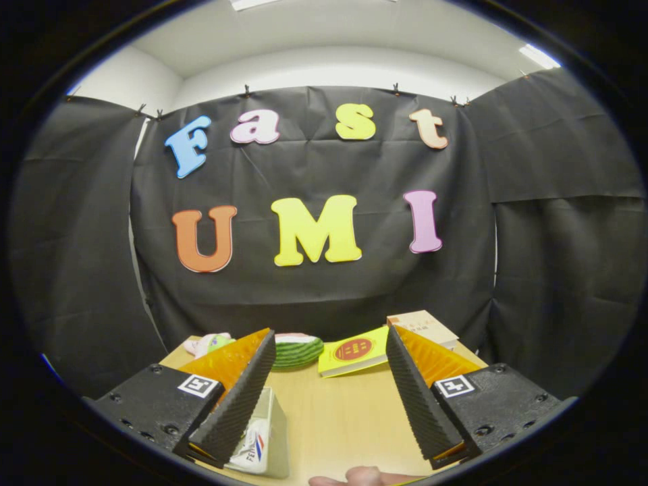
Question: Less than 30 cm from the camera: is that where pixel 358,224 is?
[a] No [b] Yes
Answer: [a] No

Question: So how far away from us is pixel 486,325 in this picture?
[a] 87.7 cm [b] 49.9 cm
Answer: [a] 87.7 cm

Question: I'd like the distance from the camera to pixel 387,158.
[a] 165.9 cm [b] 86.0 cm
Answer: [b] 86.0 cm

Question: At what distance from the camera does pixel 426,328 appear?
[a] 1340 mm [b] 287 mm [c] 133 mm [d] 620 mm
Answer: [d] 620 mm

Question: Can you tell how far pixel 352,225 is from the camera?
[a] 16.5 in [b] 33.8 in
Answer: [b] 33.8 in

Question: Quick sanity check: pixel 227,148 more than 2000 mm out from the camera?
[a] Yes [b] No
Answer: [b] No

